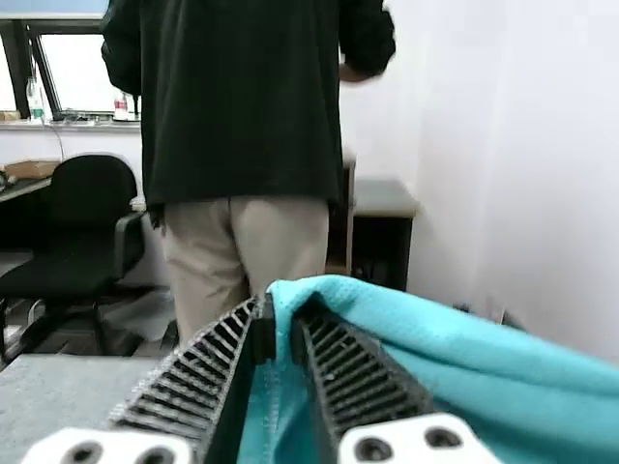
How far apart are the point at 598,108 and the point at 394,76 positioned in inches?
30.46

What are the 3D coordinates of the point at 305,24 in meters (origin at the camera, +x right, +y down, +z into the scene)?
(0.009, -0.281, 0.616)

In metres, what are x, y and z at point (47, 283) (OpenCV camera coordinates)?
(-0.853, 0.196, 1.504)

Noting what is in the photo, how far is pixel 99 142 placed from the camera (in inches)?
75.40

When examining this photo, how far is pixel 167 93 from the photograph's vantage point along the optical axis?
64.4 centimetres

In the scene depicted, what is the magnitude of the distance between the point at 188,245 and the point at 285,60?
1.095 ft

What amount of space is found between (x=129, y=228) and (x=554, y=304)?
1422mm

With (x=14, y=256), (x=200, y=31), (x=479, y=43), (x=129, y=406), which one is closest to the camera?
(x=129, y=406)

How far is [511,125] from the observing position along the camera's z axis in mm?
1154

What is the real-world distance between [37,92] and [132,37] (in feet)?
5.107

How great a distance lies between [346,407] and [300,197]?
600 millimetres

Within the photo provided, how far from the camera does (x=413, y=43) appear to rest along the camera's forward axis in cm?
147.0

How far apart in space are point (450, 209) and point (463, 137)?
240 mm

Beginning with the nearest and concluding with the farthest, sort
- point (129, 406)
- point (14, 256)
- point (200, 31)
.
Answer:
point (129, 406)
point (200, 31)
point (14, 256)

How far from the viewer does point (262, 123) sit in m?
0.642

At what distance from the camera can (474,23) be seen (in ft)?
4.026

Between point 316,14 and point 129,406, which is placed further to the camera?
point 316,14

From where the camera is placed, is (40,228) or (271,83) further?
(40,228)

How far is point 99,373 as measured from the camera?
27.54 inches

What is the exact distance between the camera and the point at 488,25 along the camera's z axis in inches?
46.09

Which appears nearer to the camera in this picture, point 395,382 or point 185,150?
point 395,382

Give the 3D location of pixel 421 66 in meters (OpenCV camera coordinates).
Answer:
(0.410, -0.535, 1.478)

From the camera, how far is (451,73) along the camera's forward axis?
1.364 meters
